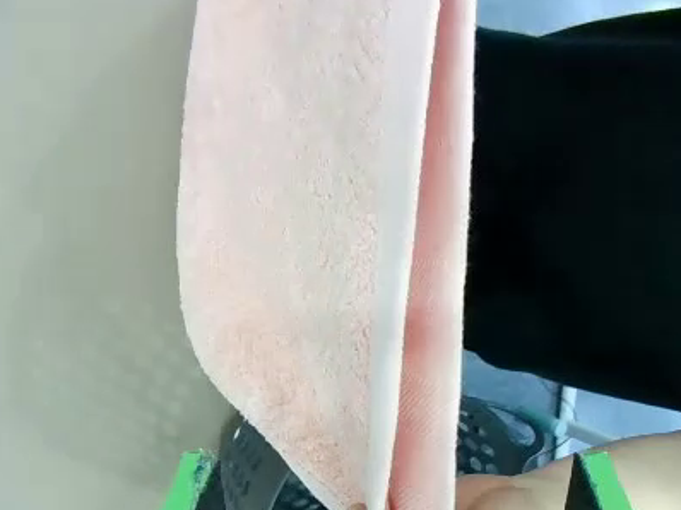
Looking at this photo, what's the depth of the surface at (490, 195)? Use mm. Roughly is fine. Roughly 651mm.
whats closer to the camera the surface at (98, 238) or the surface at (483, 5) It's the surface at (98, 238).
Give an estimate of the distance between the surface at (65, 353) and the surface at (490, 195). Use mm. Roughly is fine. 456mm or so.
What's the camera depth reading for the surface at (11, 16)? Use mm. Roughly is fine. 469mm or so.
760mm: is the surface at (175, 358) farther than that from the camera? no
